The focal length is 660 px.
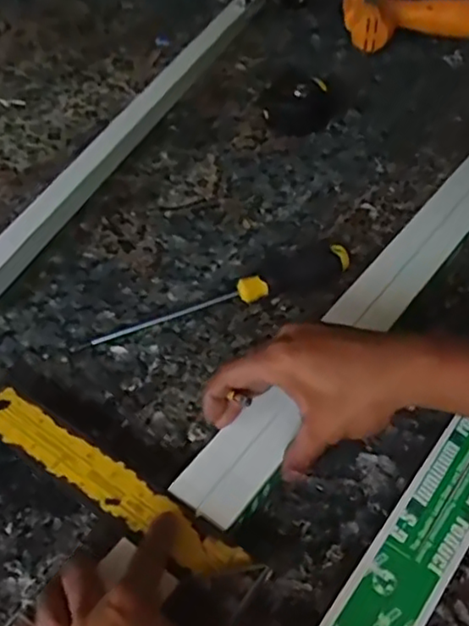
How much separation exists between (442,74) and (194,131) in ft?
1.060

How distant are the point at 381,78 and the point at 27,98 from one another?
1.426 feet

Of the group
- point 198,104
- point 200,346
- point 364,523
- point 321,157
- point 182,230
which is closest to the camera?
point 364,523

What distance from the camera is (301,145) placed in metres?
0.734

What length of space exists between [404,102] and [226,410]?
0.521 m

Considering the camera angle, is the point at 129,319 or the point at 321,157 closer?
the point at 129,319

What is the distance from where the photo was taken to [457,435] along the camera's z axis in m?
0.461

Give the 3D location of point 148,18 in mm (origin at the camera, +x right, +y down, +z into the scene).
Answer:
(-119, -412, 946)

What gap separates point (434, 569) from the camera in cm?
39.9

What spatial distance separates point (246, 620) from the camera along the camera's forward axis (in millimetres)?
411

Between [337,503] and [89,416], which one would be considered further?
[89,416]

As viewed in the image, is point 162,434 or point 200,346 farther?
point 200,346

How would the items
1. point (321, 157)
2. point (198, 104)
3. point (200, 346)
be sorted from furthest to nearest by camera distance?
point (198, 104)
point (321, 157)
point (200, 346)

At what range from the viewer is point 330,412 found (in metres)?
0.420

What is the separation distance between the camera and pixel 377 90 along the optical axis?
2.711 ft

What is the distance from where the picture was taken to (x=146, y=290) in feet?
1.975

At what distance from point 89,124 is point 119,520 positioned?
500 millimetres

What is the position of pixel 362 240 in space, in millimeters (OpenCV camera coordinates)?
(126, -71, 642)

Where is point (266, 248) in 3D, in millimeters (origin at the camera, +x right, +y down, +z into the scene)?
(31, -62, 635)

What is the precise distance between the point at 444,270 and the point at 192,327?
9.42 inches

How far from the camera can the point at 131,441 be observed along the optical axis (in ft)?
1.643

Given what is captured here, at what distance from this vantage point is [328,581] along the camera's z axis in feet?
1.387

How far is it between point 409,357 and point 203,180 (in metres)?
0.375
